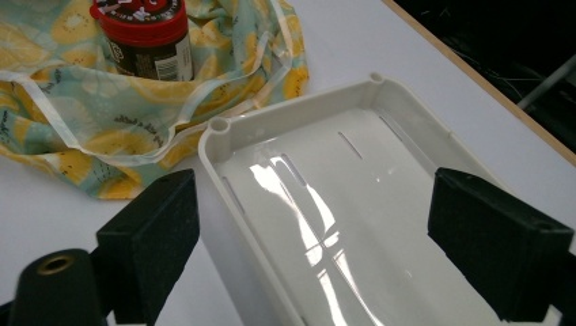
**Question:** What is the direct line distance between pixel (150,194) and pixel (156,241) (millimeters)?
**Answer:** 15 mm

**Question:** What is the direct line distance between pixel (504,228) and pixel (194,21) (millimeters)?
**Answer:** 348 mm

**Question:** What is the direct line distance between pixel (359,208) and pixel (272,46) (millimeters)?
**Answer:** 188 mm

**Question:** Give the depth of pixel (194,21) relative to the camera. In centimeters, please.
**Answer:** 32.7 cm

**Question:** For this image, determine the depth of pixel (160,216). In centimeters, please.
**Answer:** 7.1 cm

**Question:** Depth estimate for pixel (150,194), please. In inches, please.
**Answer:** 3.1 in

